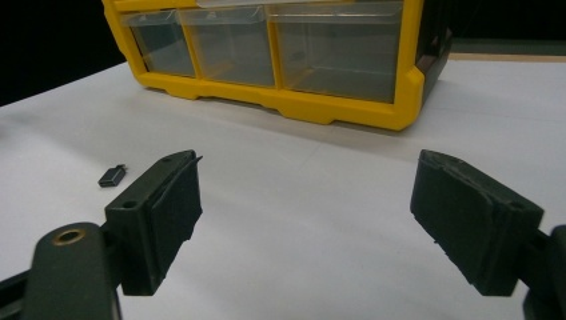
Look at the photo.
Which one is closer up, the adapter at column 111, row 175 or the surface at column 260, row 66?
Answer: The adapter at column 111, row 175.
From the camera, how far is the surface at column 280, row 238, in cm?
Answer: 17.7cm.
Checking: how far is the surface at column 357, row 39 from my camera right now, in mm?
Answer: 229mm.
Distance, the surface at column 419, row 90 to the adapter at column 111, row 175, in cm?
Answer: 25.7cm.
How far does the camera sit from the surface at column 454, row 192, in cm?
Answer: 8.1cm.
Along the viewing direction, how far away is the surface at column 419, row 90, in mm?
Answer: 216mm.
